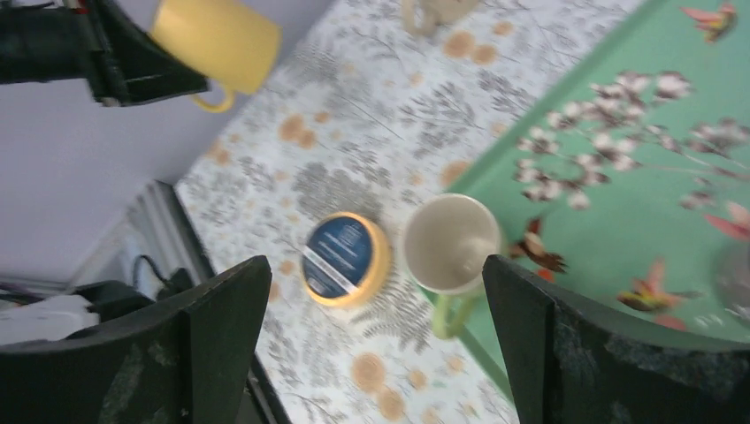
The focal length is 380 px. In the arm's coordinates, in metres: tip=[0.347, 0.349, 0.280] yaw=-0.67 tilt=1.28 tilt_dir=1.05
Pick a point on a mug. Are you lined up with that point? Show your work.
Mug: at (217, 40)
Going straight down, the gripper lands at: (496, 322)
Offset right in the image: about -0.191 m
Offset up in the image: about 0.246 m
Image right, in the arm's axes = (cos(yaw), sin(yaw)) = (cos(-0.67), sin(-0.67)) = (0.784, -0.621)
Image up, in the arm's axes = (-sin(yaw), cos(yaw)) = (0.621, 0.784)
Move = offset right * image right + offset up * image up = -0.191 * (0.784, -0.621) + 0.246 * (0.621, 0.784) = (0.003, 0.311) m
Target = tip + move = (0.347, 0.349) + (0.003, 0.311) = (0.350, 0.660) m
Distance to move = sqrt(0.003^2 + 0.311^2) = 0.311 m
Lined up (within 0.02 m)? 0.311 >= 0.02, so no
